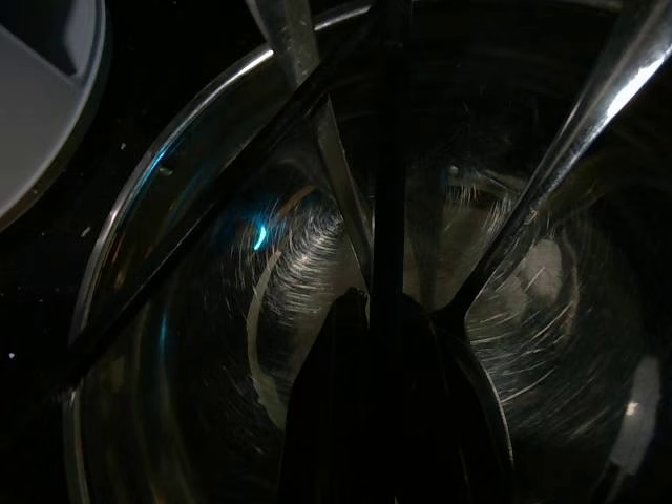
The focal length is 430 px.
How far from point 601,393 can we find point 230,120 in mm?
142

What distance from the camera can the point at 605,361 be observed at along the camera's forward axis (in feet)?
0.408

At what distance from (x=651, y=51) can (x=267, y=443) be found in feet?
0.468

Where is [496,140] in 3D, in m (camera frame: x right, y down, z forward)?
(0.049, -0.034, 0.132)

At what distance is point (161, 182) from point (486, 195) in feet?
0.340

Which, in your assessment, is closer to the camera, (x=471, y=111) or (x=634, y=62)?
(x=634, y=62)

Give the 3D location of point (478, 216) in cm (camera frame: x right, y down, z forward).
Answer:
(4.3, -1.0, 13.1)

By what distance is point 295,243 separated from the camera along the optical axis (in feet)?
0.482

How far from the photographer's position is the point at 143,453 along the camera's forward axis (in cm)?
13.4

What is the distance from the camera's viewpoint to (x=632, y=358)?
12.2cm

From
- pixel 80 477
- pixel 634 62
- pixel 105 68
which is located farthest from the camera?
pixel 105 68

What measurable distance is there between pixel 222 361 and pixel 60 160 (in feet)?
0.476

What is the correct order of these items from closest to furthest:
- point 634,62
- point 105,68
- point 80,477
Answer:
point 634,62, point 80,477, point 105,68

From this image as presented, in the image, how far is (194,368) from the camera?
147 mm

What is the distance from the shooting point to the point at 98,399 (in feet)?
0.407

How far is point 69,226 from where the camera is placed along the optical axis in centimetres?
22.6

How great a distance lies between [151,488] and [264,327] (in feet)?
0.200

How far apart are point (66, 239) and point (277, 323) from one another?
0.482 feet

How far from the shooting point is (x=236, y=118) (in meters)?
0.141

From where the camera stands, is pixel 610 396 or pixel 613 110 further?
pixel 610 396

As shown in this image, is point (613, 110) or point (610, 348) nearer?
point (613, 110)

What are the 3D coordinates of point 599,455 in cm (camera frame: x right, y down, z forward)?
(7.3, 5.9, 11.9)

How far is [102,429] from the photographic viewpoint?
0.412 ft
